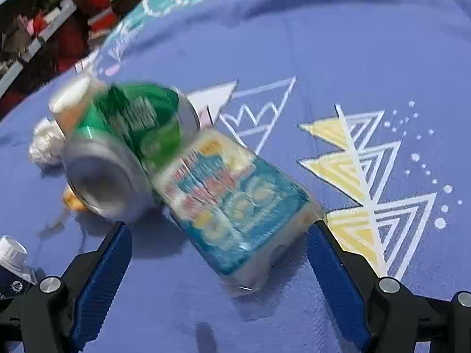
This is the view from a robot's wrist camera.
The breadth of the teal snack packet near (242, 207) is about 6.2 centimeters.
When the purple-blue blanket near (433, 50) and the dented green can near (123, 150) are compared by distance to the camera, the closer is the dented green can.
